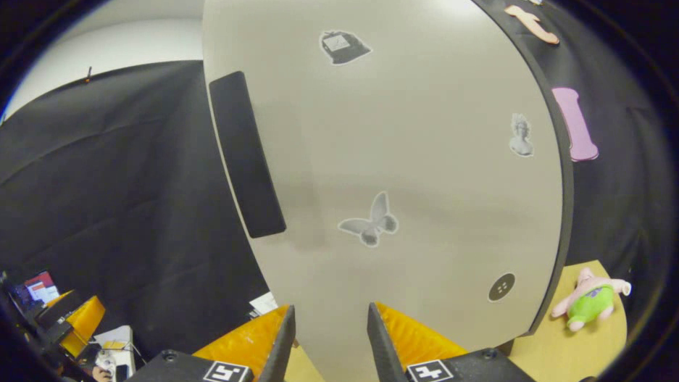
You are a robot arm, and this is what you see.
Question: Could you tell me how far apart the spot at pixel 164,225 and the spot at pixel 176,98 really are? Round it.
Answer: 67 cm.

Question: Quick one: depth of the spot at pixel 176,98? Round it.
Answer: 82 cm.

Question: Need depth of the spot at pixel 213,304 from the camera. Round it.
Answer: 80 cm.

